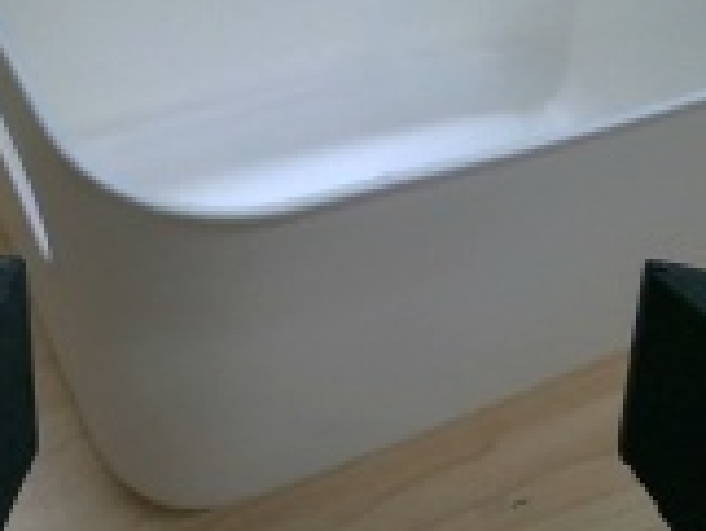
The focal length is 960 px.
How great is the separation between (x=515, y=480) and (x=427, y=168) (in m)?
0.164

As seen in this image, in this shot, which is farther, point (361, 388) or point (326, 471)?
point (326, 471)

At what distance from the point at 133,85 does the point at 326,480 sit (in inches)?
6.43

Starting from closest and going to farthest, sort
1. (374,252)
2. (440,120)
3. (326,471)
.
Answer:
(374,252) < (326,471) < (440,120)

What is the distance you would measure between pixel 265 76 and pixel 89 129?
75 millimetres

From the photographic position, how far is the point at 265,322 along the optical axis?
0.199m

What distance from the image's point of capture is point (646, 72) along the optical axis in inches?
15.11

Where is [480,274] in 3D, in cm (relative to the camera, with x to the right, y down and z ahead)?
(2.9, 0.2, 22.8)

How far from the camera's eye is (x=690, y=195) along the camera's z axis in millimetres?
249

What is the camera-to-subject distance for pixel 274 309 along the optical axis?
0.644ft

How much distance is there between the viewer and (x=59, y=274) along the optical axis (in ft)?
0.696

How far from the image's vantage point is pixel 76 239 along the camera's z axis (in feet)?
0.609

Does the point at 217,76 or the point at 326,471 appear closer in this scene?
the point at 326,471

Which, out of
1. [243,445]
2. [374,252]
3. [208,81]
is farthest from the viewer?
[208,81]

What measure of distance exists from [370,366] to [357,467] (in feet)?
0.245

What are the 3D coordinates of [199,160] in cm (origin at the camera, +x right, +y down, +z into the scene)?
(-6.1, -4.1, 36.9)

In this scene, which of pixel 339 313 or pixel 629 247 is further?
pixel 629 247

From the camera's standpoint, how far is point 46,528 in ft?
0.898

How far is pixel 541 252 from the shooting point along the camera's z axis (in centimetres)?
23.5

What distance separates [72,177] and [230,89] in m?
0.216

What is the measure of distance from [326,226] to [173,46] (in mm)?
198

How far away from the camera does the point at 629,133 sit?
0.675 ft

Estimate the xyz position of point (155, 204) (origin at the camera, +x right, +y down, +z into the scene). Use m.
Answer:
(-0.035, -0.011, 0.164)
